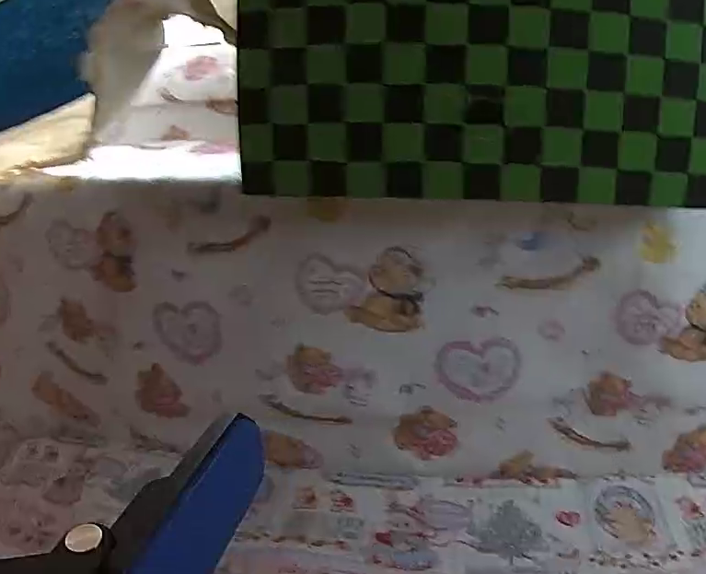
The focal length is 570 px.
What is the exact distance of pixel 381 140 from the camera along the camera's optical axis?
0.603 ft

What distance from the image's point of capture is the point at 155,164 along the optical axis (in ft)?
0.845

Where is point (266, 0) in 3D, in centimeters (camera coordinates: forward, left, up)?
(17.1, 3.3, 9.3)

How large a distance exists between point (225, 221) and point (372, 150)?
76 millimetres

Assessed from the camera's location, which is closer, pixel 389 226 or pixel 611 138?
pixel 611 138

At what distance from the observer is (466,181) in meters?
0.184

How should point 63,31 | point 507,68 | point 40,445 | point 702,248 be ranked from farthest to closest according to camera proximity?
point 40,445, point 63,31, point 702,248, point 507,68

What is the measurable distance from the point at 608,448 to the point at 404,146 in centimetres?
17.1

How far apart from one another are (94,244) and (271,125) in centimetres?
11.8

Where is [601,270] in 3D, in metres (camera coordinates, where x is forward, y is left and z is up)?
(0.206, -0.097, 0.006)

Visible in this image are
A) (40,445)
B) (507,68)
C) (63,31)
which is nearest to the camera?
(507,68)

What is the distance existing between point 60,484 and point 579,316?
27.0cm

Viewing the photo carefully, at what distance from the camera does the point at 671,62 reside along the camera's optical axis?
152 mm

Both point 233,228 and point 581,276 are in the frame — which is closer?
point 581,276

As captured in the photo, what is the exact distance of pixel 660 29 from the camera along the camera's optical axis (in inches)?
5.83

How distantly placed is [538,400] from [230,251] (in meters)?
0.147

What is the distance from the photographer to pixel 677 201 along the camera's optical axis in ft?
0.562

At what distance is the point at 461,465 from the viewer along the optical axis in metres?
0.255

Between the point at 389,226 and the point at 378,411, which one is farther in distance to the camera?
the point at 378,411

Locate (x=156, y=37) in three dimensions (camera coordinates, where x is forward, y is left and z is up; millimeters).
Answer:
(205, 85, 97)

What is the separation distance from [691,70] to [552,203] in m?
0.072

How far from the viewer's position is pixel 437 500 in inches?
9.54

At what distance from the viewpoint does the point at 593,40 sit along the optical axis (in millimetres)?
155
